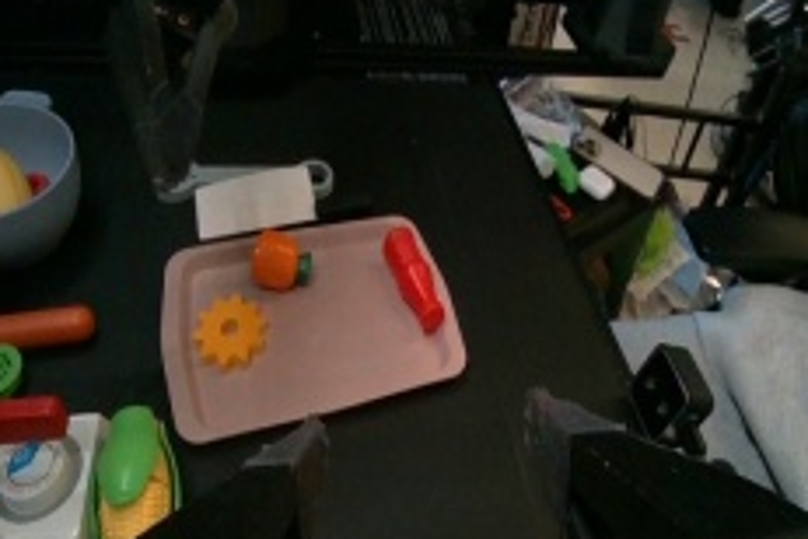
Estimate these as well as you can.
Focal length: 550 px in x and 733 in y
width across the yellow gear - 2 in
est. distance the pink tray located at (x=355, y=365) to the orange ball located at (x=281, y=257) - 4 in
